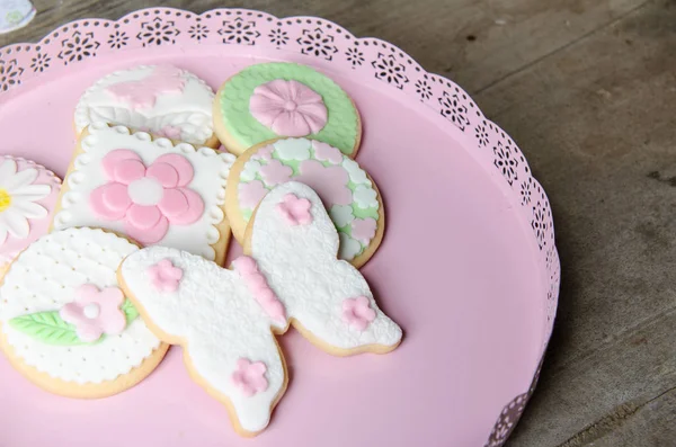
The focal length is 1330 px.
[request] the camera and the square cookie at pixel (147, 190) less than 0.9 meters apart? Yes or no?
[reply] Yes
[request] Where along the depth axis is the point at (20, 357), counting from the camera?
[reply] 0.445 meters
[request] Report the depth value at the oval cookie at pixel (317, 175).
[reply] 0.493 meters
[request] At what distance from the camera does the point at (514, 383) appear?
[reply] 0.476 meters
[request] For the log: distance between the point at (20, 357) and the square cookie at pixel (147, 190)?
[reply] 0.077 meters
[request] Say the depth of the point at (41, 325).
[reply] 0.445 meters
